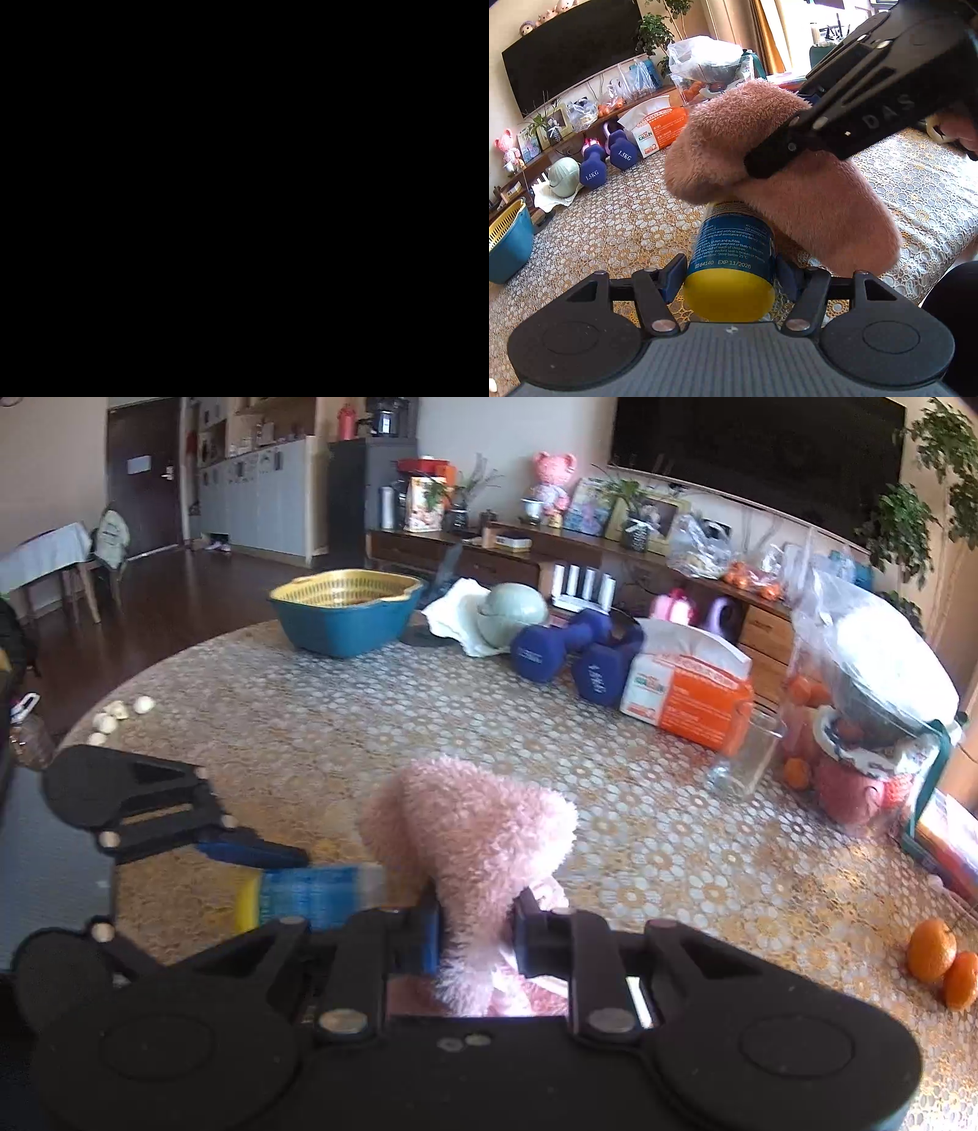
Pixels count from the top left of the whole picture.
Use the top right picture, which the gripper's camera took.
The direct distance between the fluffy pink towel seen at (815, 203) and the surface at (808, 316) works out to 3.3 inches.
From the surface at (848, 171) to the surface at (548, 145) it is 80.7 inches.
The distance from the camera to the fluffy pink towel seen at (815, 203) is 5.3 inches.
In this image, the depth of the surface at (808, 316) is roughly 2.5 inches.
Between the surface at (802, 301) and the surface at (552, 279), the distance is 13.3 inches.
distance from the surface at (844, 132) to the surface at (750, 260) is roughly 3.4 inches
